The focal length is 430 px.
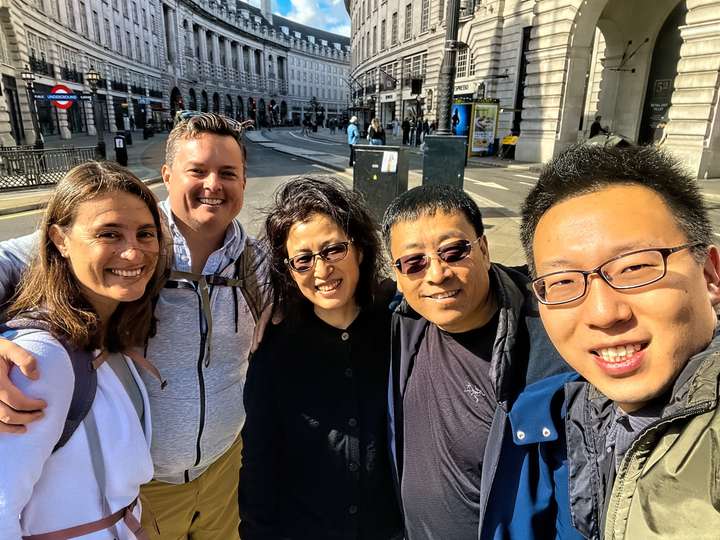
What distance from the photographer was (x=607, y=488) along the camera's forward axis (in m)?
1.06

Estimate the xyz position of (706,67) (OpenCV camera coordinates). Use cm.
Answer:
(1096, -641, 1354)

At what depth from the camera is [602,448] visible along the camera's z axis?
43.4 inches

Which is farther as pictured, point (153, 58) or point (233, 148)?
point (153, 58)

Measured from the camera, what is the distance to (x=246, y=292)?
75.2 inches

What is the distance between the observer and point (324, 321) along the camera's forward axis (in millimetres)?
1755

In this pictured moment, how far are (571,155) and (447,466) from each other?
3.58 ft

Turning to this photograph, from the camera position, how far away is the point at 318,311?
1768mm

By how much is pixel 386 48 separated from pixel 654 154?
156 ft

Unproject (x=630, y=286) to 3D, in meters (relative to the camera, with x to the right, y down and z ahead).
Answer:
(0.62, 0.04, 0.97)

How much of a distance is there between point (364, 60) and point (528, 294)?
57634 millimetres

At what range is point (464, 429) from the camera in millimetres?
1469

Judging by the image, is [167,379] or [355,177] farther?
[355,177]

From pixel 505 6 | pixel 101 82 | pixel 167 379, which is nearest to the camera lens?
pixel 167 379

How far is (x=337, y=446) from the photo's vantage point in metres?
1.69

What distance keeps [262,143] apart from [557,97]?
2268 centimetres

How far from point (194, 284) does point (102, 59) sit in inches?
2151

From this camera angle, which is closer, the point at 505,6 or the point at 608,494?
the point at 608,494

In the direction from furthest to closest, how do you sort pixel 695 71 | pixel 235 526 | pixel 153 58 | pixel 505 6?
pixel 153 58 → pixel 505 6 → pixel 695 71 → pixel 235 526

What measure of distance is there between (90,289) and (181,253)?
1.39 feet

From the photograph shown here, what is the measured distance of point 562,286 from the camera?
1079 millimetres

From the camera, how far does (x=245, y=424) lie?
1787 millimetres

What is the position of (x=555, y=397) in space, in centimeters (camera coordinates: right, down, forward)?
(58, 38, 126)
